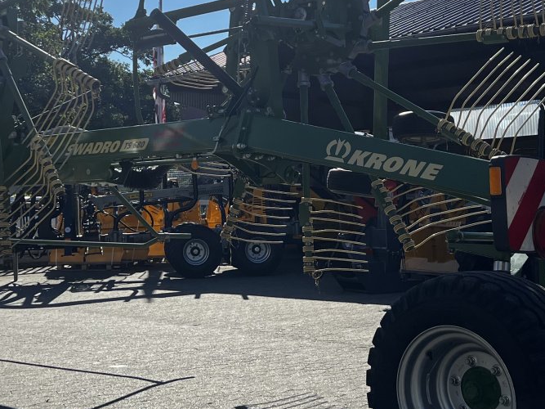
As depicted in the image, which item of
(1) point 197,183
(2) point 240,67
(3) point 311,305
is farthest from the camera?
(1) point 197,183

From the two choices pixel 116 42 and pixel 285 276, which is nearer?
pixel 116 42

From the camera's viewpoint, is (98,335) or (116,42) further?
(98,335)

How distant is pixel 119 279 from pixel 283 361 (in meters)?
8.83

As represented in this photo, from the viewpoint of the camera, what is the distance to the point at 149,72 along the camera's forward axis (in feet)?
25.0

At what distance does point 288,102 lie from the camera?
367 inches

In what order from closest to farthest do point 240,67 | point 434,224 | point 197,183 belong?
point 434,224 → point 240,67 → point 197,183

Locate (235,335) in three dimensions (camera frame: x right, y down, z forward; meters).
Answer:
(-0.34, 1.19, 9.19)

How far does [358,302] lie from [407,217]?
678 cm

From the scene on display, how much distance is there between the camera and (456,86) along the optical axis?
2062cm

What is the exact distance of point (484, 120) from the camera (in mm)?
6039

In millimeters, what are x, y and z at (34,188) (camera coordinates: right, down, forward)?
(-1720, -116, 7153)

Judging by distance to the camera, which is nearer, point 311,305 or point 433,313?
point 433,313

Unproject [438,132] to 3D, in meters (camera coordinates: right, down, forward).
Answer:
(1.00, -0.44, 6.05)

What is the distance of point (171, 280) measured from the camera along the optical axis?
1585cm

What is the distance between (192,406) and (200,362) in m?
1.69

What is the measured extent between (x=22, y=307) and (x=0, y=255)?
5725mm

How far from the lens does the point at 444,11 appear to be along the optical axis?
19.8 m

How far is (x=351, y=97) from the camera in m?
16.6

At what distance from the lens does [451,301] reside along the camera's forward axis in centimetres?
395

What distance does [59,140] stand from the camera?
6.99m

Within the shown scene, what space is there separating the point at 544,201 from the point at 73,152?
368 cm

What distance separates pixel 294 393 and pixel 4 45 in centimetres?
333
